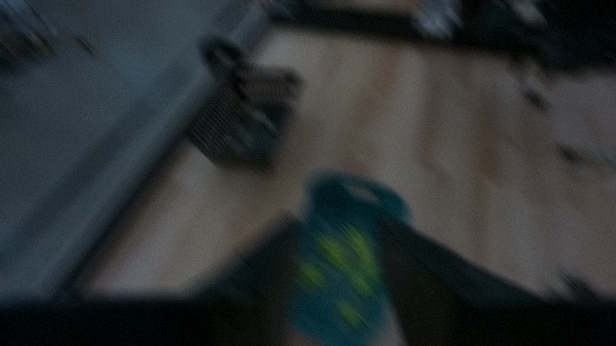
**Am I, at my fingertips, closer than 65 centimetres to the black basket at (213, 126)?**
yes

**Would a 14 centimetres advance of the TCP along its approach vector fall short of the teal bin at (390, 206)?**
yes

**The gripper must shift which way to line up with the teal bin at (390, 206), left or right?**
right

